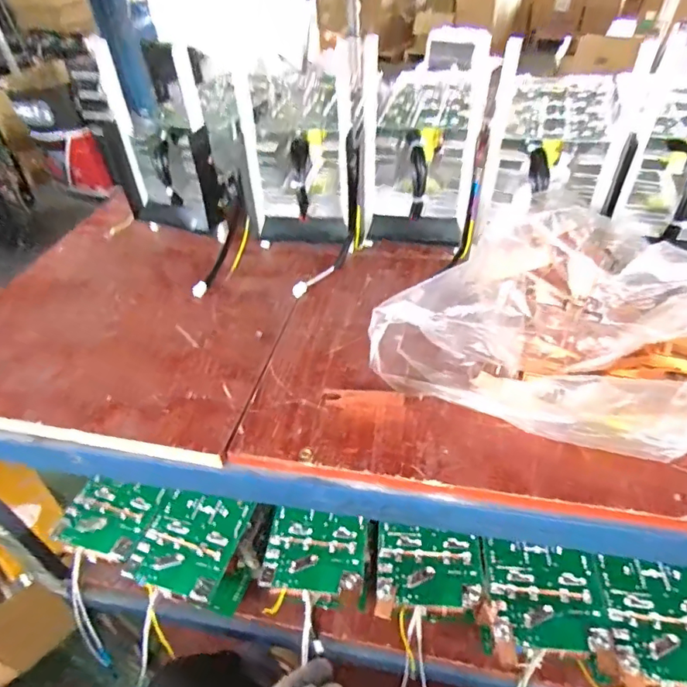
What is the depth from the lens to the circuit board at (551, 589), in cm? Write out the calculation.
Opposite edges: (488, 596), (602, 596)
True size across the view ~ 13.2 cm
Apparent size = 602 - 488 = 114 px
Focal length ~ 490 px
Distance = focal length * true size / apparent size = 490 * 13.2 / 114 = 56.7 cm
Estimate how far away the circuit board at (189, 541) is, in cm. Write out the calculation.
Opposite edges: (213, 496), (166, 594)
True size across the view ~ 14.3 cm
Apparent size = sqrt((213 - 166)**2 + (594 - 496)**2) = 109 px
Distance = focal length * true size / apparent size = 490 * 14.3 / 109 = 64.3 cm
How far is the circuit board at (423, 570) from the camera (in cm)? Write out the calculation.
Opposite edges: (376, 569), (483, 569)
True size across the view ~ 13.1 cm
Apparent size = 483 - 376 = 107 px
Distance = focal length * true size / apparent size = 490 * 13.1 / 107 = 60.0 cm
